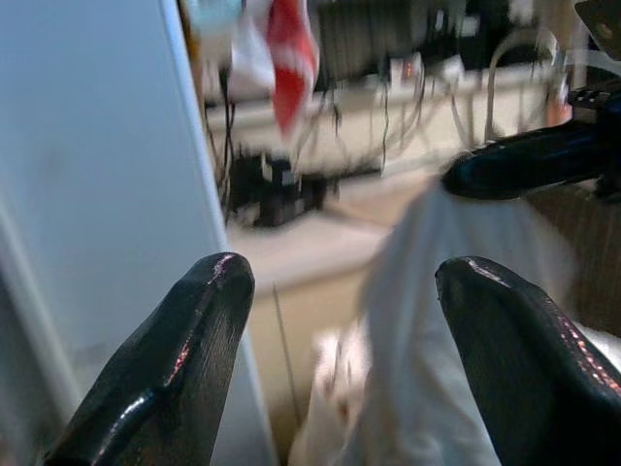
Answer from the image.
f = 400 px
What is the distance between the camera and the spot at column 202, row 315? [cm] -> 7.0 cm
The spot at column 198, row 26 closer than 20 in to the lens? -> yes
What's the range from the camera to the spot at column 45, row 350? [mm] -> 290 mm
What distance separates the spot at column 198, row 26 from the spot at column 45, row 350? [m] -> 0.290 m
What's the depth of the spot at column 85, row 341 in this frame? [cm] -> 30.7 cm
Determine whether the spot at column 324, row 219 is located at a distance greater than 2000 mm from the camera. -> no
